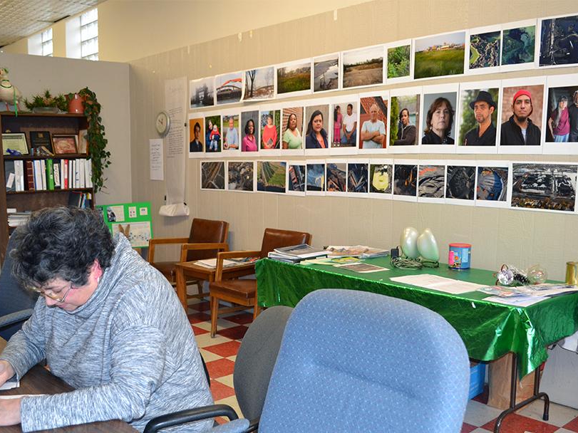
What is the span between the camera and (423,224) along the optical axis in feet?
12.9

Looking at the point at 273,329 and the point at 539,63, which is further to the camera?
the point at 539,63

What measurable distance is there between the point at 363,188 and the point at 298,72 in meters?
1.19

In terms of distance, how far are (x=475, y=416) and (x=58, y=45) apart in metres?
8.51

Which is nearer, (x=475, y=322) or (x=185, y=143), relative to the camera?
(x=475, y=322)

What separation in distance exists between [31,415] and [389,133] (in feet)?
10.4

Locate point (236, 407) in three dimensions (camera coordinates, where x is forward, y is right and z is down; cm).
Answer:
(333, -31, 114)

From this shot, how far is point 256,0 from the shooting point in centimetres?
510

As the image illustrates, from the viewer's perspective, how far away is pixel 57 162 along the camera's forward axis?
632 centimetres

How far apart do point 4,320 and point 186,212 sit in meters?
3.40

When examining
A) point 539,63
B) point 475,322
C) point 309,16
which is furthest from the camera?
point 309,16

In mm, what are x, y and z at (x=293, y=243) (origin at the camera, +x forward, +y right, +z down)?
(4656, 36, 223)

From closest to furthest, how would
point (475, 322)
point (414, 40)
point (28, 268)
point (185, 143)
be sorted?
point (28, 268), point (475, 322), point (414, 40), point (185, 143)

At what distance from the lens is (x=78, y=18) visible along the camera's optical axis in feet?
28.3

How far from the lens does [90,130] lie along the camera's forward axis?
21.0 ft

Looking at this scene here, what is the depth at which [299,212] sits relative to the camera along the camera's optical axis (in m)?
4.85

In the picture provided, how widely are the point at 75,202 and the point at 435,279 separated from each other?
4.78m

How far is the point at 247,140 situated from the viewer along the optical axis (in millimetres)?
5282

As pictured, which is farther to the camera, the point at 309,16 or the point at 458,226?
the point at 309,16

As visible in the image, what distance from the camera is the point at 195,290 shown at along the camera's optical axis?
20.6ft

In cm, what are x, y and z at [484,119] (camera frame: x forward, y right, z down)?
(354, 124, -62)

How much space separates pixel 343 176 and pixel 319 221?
462 millimetres

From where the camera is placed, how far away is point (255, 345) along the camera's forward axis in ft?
6.21
